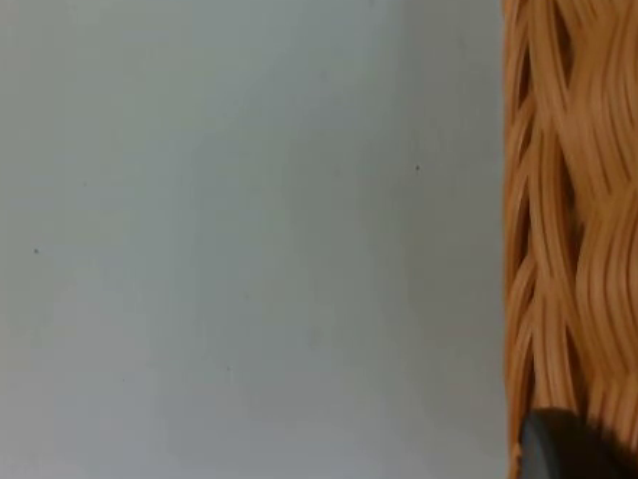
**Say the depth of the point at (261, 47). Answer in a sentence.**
In this image, the depth of the point at (261, 47) is roughly 32.4 cm.

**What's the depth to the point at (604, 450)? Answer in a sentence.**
The distance between the camera and the point at (604, 450) comes out to 13.1 cm.

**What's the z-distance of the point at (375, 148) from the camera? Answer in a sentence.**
Looking through the camera, the point at (375, 148) is about 33.7 cm away.

